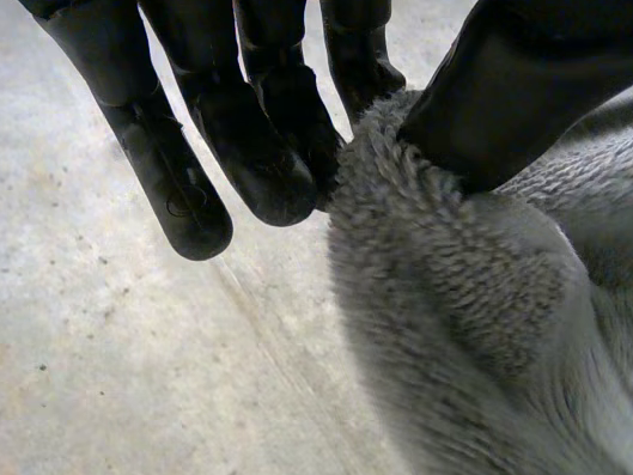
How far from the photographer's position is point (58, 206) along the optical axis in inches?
29.16

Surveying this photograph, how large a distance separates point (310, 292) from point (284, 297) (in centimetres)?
4.2

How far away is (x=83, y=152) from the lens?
2.611 feet

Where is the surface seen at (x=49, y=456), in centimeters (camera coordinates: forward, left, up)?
(56.6, 32.0, -26.4)

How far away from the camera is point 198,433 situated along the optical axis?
0.60m

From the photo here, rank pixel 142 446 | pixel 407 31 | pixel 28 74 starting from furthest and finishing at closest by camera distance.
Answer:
pixel 407 31 > pixel 28 74 > pixel 142 446

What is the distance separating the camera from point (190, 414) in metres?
0.61

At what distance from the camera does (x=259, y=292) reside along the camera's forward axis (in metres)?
0.72

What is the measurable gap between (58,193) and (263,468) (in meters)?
0.52

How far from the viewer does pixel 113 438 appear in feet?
1.92

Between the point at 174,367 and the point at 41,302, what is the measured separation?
20.9 cm

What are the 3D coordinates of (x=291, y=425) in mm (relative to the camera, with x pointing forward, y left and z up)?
(627, 34, -254)

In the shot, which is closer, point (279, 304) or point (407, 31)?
point (279, 304)

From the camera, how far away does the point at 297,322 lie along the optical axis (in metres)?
0.70

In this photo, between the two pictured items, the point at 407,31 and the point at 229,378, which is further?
the point at 407,31

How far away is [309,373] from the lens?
0.67m

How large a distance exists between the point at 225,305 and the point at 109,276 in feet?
0.57

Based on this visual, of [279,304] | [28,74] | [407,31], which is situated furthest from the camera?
[407,31]

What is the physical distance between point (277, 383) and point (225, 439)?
9.9cm

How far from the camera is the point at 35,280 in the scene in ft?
2.22

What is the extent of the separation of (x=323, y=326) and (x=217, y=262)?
0.628 feet

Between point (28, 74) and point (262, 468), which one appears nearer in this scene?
point (262, 468)

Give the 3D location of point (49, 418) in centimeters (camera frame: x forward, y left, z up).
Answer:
(58.7, 33.2, -22.5)
